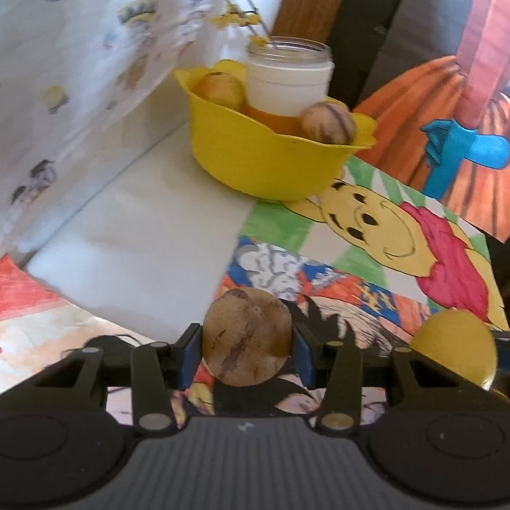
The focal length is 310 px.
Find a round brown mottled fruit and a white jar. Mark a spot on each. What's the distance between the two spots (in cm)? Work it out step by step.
Round brown mottled fruit: pixel (247, 335), depth ≈ 13.2 cm
White jar: pixel (287, 77), depth ≈ 22.9 cm
Gap in the image plane ≈ 18.7 cm
Depth gap = 22.9 - 13.2 = 9.7 cm
Total distance = √(gap in the image plane² + depth gap²) = √(18.7² + 9.7²) = 21.1 cm
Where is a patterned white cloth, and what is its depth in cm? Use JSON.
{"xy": [33, 89], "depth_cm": 12.0}
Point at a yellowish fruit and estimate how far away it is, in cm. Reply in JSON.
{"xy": [220, 88], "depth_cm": 26.5}
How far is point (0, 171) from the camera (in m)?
0.123
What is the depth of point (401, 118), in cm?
56.9
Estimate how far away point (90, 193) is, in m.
0.252
